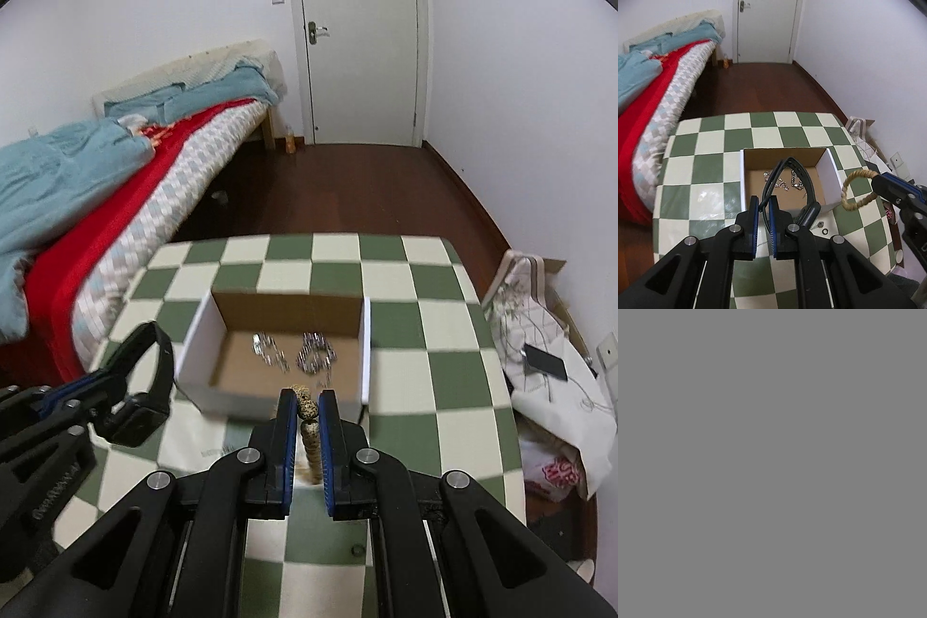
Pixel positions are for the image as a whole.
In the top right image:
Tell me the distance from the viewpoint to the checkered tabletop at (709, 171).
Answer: approximately 309 mm
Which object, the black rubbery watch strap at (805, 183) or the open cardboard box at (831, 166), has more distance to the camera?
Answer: the open cardboard box
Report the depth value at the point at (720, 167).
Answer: approximately 319 mm
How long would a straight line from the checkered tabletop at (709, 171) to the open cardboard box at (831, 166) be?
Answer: approximately 267 mm
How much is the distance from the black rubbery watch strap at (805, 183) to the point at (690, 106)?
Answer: approximately 1371 mm
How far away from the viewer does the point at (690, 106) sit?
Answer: approximately 1149 mm
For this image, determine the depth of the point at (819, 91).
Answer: approximately 1537 mm
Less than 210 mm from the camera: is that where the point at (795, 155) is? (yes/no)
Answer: no
